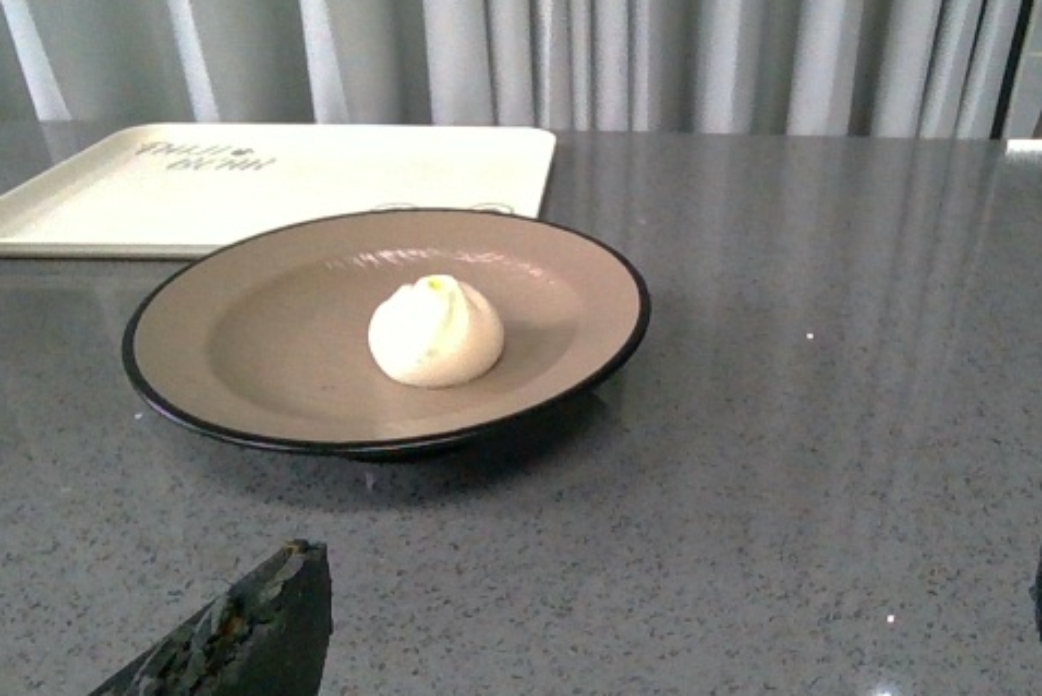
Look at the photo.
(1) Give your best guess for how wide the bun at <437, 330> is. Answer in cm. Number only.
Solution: 5.7
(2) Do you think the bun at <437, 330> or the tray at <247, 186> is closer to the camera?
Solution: bun
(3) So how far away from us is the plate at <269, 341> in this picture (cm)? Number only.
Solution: 39.4
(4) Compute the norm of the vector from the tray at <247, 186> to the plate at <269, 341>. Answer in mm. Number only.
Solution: 309
